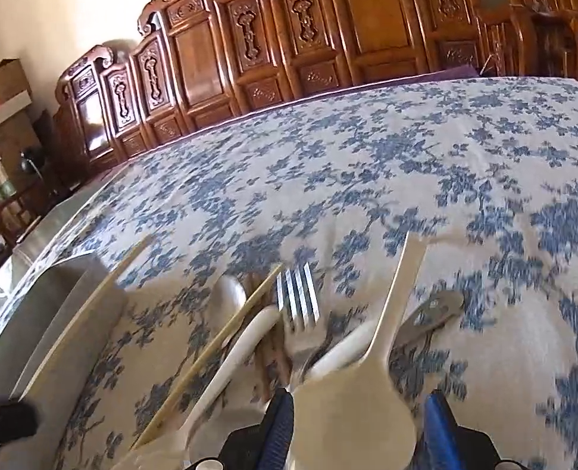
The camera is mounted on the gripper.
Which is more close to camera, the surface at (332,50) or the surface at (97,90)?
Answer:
the surface at (332,50)
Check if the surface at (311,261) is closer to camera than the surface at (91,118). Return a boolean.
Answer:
true
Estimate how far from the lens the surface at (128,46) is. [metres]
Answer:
1.49 m
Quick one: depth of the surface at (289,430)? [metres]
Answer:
0.10 m
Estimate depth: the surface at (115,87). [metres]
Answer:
1.57 m
